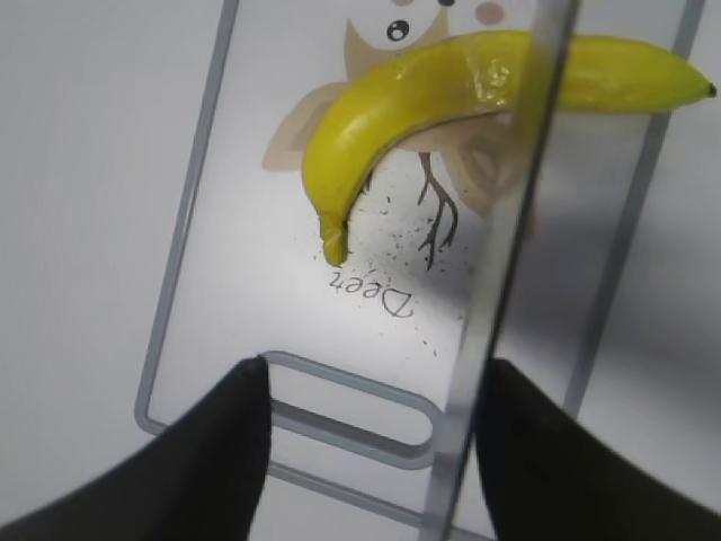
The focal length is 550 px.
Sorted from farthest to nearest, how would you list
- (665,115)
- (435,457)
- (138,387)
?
(138,387) > (435,457) > (665,115)

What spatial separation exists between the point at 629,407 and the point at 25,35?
1.250 ft

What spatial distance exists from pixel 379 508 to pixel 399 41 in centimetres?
24.9

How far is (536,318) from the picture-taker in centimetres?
27.9

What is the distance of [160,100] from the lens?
0.993ft

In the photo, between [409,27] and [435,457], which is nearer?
[409,27]

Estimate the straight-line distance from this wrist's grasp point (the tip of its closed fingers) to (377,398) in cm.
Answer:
18.6

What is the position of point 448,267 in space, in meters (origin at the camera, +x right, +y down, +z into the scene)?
(0.043, 0.007, 0.282)

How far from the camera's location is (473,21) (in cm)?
26.6

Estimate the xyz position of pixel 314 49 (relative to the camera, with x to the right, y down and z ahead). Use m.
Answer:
(-0.025, -0.104, 0.281)

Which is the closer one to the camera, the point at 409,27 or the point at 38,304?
the point at 409,27

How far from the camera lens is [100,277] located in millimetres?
324

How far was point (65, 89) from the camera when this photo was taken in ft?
1.024

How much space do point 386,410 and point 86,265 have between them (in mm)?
193

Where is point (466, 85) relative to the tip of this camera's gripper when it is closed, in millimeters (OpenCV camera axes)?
(43, -106, 122)

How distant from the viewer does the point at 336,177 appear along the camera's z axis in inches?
10.16

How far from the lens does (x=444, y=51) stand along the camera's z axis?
0.796 ft

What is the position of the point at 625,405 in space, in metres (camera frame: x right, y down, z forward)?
(0.132, 0.076, 0.280)

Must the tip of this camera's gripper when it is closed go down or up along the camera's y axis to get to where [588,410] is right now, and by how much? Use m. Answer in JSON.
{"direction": "down", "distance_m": 0.048}

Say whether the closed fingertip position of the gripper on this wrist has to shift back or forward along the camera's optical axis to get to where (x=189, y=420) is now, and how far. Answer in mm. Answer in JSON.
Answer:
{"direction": "back", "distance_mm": 30}

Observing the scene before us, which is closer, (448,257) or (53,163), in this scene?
(448,257)

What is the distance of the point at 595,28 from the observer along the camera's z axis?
0.259 m

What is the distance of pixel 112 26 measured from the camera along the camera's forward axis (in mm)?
302

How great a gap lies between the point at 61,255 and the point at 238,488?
0.923 feet

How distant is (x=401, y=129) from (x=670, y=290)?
15.2 cm

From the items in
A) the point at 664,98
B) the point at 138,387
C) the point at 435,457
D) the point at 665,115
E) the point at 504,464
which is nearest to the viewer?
the point at 504,464

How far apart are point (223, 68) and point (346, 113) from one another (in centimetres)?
8.4
